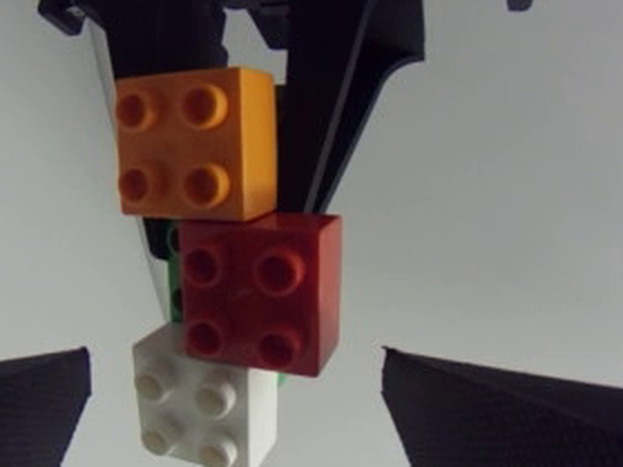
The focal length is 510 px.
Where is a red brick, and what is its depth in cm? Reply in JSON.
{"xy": [260, 291], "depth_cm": 10.4}
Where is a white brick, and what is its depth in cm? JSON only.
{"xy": [208, 398], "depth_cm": 11.3}
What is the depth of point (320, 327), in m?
0.103
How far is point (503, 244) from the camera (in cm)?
64.4
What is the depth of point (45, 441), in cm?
8.9
